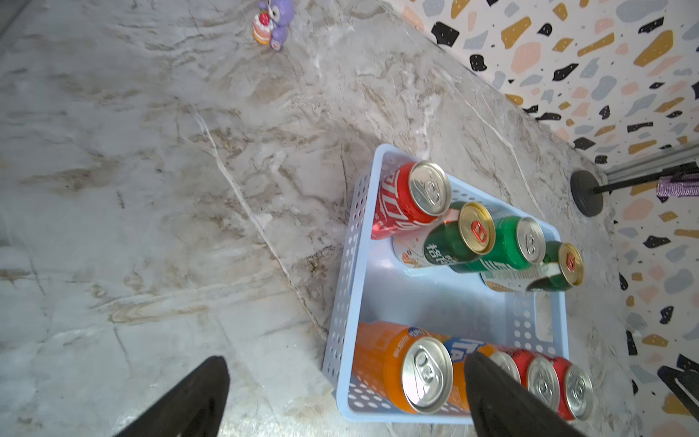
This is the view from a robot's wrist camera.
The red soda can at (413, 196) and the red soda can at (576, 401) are 283 mm apart.
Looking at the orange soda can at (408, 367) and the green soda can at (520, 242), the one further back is the green soda can.
